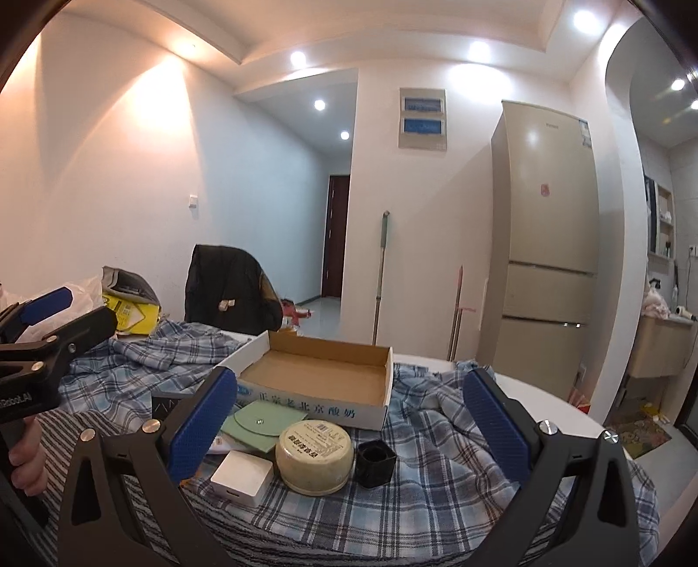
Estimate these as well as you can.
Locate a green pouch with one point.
[258, 423]
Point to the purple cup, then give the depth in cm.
not in the image
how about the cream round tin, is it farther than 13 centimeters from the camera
yes
